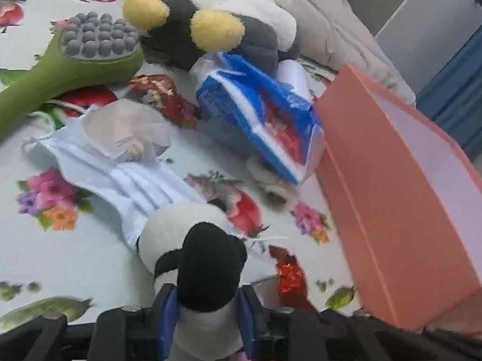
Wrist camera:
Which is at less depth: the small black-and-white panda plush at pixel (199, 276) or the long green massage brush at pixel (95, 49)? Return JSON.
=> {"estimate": "small black-and-white panda plush"}
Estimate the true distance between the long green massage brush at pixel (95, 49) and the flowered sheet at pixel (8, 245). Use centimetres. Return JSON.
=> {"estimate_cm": 20.3}
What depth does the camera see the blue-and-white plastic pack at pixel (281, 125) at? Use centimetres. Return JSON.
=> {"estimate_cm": 34.4}
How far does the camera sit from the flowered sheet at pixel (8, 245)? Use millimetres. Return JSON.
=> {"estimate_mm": 201}
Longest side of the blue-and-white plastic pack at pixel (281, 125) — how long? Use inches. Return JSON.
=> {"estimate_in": 6.2}
